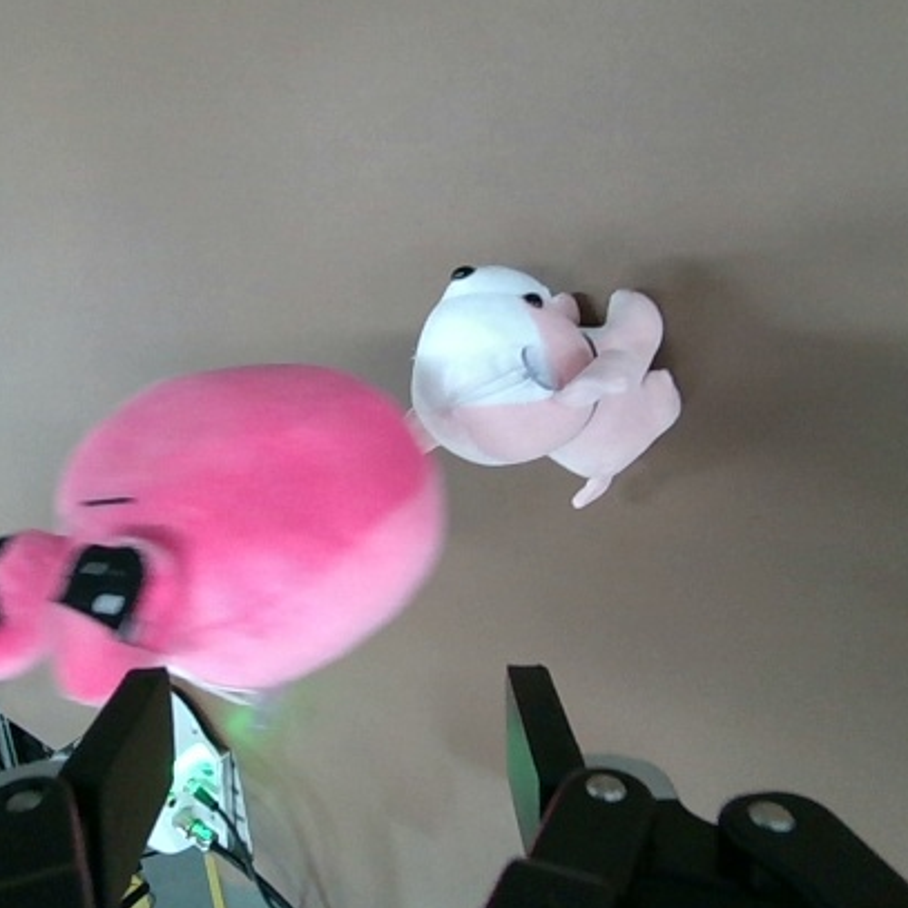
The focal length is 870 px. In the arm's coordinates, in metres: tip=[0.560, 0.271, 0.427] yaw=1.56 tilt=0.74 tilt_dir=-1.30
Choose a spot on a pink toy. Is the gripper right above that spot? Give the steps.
Pink toy: at (514, 382)
Where the gripper would land: (878, 313)
Gap right in the picture ≈ -0.134 m
Gap up in the picture ≈ -0.027 m
Picture right, in the arm's axes = (cos(yaw), sin(yaw)) = (cos(1.56), sin(1.56)) = (0.011, 1.000)
Picture up, in the arm's axes = (-sin(yaw), cos(yaw)) = (-1.000, 0.011)
Move = gap right × picture right + gap up × picture up = -0.134 × (0.011, 1.000) + (-0.027) × (-1.000, 0.011) = (0.026, -0.134) m
Target = tip + move = (0.560, 0.271) + (0.026, -0.134) = (0.586, 0.137) m
Distance to move = √(0.026² + (-0.134)²) = 0.136 m
Lined up (within 0.02 m)? 0.136 ≥ 0.02, so no
